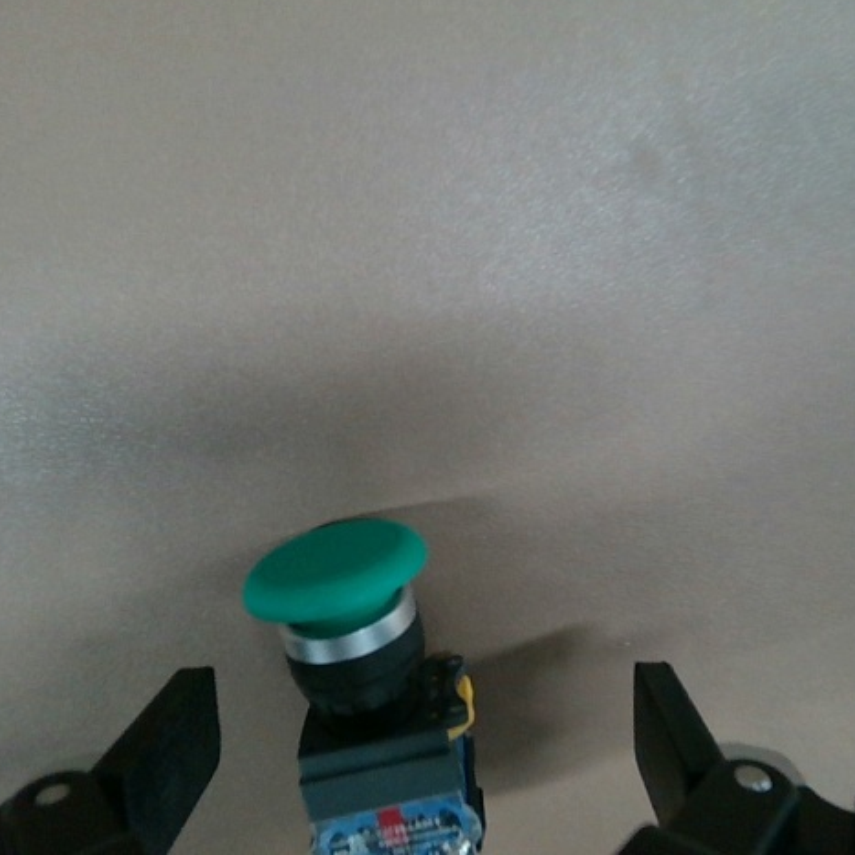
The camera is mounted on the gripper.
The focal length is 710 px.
so is the button at (334, 575) left of the tool tip or what
True or false?

True.

Where along the depth axis is the button at (334, 575), counting from the camera? A rough figure will do.

6 inches.

